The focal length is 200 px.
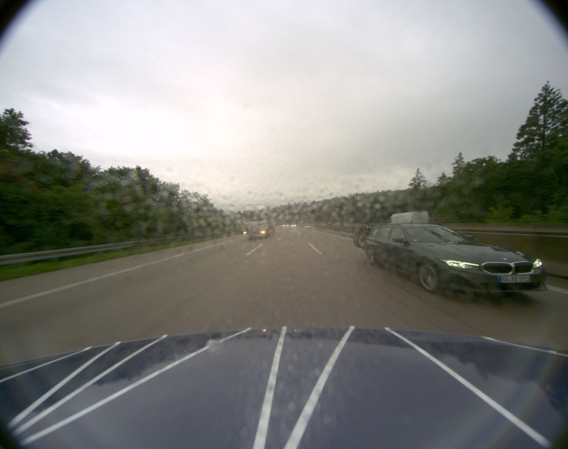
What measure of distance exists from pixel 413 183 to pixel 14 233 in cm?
9707

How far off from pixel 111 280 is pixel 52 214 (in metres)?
9.71

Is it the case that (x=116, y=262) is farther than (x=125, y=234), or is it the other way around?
(x=125, y=234)

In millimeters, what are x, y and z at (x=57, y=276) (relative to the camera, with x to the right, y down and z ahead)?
(-8324, 1828, 7290)

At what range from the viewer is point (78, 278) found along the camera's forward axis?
6.88m

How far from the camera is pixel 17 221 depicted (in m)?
10.1

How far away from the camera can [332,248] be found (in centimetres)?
1258

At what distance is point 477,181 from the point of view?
1800 inches

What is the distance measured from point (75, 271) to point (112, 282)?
12.0 feet

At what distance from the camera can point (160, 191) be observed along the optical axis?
64.9m

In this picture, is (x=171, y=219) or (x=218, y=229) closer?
(x=171, y=219)

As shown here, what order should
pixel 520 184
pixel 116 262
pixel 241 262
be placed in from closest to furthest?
pixel 241 262 → pixel 116 262 → pixel 520 184

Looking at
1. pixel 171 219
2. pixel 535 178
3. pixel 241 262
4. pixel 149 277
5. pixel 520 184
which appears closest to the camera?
pixel 149 277

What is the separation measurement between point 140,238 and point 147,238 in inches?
24.7

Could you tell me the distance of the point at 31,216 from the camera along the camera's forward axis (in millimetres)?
10686

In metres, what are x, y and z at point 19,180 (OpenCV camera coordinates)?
(-13.88, -2.39, 10.42)

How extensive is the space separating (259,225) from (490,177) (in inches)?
2832

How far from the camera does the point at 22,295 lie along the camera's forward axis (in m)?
5.27

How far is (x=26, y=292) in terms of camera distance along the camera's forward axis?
5468 millimetres

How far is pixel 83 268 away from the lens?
8.79 metres

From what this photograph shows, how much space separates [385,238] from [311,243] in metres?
8.36

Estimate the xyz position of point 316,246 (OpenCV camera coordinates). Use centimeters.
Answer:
(214, 140, 1375)

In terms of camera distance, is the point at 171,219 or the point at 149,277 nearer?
the point at 149,277
